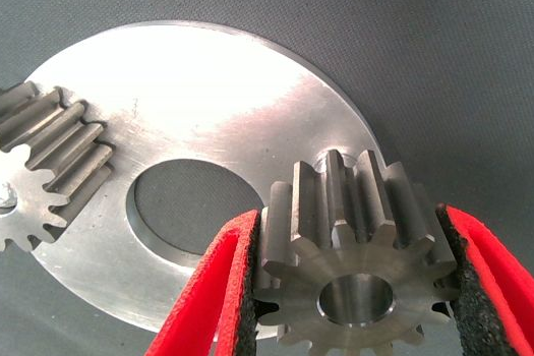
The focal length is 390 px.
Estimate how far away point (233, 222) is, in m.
0.088
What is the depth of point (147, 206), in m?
0.144
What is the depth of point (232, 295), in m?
0.067
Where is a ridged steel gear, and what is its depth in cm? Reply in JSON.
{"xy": [45, 158], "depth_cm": 10.0}
